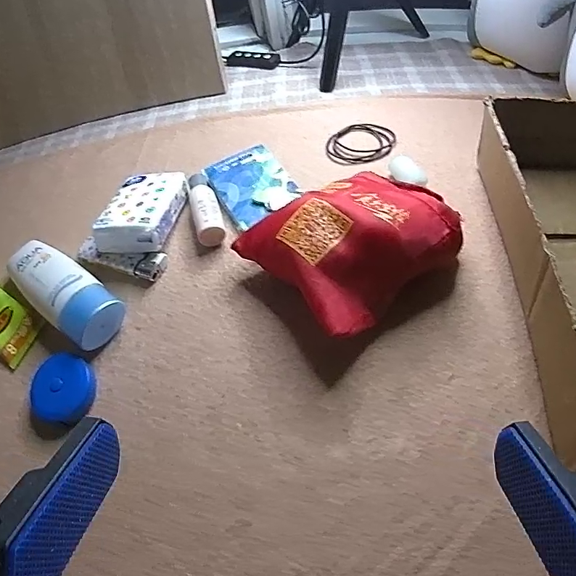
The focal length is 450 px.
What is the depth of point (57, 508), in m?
0.074
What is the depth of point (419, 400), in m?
0.238
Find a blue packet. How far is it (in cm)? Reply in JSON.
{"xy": [249, 183], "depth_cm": 34.7}
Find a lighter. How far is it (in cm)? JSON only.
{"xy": [151, 266], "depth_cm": 30.8}
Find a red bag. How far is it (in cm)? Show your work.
Position in the image: (350, 248)
Edge pixels: (290, 287), (445, 202)
Size in the image = √((445 − 290)² + (287 − 202)²) = 177 px
Physical size ≈ 10.7 cm
Distance from the camera = focal length × physical size ÷ size in the image = 450 × 10.7 ÷ 177 = 27.2 cm
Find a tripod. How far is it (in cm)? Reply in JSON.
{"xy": [339, 30], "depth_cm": 40.0}
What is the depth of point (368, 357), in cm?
25.7
